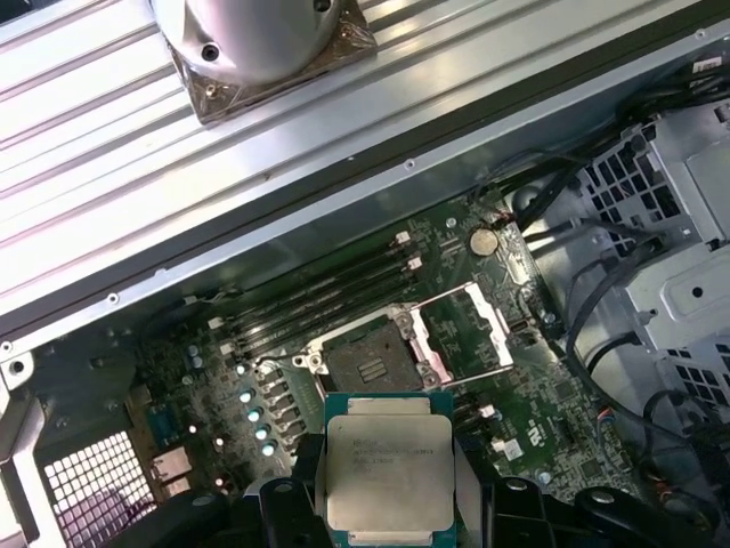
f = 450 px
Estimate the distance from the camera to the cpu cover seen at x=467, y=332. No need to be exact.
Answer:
33 cm
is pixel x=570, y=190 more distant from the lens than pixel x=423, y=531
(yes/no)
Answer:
Yes
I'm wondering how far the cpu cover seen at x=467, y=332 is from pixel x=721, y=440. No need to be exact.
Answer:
16 cm
